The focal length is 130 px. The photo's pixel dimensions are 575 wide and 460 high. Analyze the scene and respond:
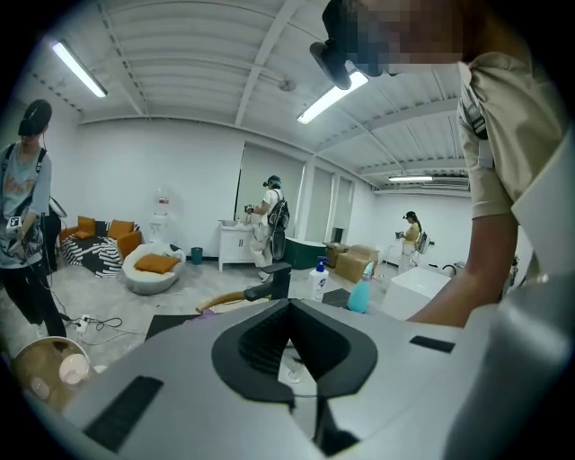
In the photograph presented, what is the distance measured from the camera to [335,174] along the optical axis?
3.623 m

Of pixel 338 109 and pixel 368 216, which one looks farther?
pixel 368 216

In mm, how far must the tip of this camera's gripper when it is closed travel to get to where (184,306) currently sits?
1750

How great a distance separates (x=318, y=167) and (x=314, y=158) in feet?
0.917

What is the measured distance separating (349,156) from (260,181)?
2.407 meters

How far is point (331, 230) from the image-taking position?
390.0cm

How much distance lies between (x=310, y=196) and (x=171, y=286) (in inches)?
128.80

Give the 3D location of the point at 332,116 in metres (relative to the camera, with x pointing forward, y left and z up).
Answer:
(1.797, -0.762, 1.919)

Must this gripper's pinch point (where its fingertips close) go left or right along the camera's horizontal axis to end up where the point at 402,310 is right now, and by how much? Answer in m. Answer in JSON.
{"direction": "right", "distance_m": 1.275}

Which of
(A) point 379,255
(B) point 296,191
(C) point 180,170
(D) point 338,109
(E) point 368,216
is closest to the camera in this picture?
(D) point 338,109

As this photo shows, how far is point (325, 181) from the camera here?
11.728 ft

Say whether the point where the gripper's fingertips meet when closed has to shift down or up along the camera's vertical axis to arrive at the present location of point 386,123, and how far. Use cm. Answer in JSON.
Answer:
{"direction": "up", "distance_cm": 167.9}

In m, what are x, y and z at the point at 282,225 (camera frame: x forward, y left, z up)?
(2.044, 0.071, 0.091)

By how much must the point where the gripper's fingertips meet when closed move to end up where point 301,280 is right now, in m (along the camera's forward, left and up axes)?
(2.192, -0.243, -0.827)

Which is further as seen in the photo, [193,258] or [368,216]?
[368,216]

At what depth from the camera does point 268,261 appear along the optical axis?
2191 millimetres

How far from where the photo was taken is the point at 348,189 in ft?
13.366

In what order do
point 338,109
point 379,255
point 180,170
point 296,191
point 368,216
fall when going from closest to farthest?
point 338,109 < point 180,170 < point 296,191 < point 379,255 < point 368,216

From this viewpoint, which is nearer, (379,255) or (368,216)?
(379,255)

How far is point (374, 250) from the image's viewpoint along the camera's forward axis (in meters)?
2.650

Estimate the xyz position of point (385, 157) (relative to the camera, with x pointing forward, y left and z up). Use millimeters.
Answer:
(2623, -2396, 1787)

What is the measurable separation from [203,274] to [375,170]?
4.721m

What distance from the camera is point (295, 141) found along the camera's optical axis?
2.639 m

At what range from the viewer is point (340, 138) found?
227.2 centimetres

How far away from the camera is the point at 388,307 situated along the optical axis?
1.268 metres

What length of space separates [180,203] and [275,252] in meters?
1.936

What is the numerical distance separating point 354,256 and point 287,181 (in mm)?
2241
